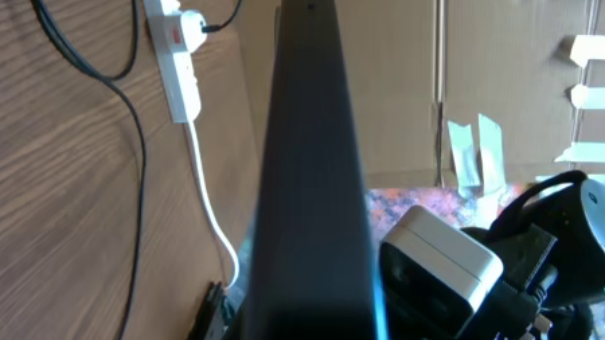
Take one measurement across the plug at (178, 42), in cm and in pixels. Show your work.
Real size ≈ 6.7 cm
Edge pixels: (155, 48), (206, 36)
Size in the image = √((206 - 155)² + (48 - 36)²) = 52 px
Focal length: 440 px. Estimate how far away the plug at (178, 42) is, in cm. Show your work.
Distance from the camera = focal length · real size / size in the image = 440 · 6.7 / 52 = 56.7 cm
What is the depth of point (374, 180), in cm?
108.2
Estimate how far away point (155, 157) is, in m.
0.554
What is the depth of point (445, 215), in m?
1.112
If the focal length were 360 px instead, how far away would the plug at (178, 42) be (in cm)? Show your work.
Distance from the camera = focal length · real size / size in the image = 360 · 6.7 / 52 = 46.4 cm
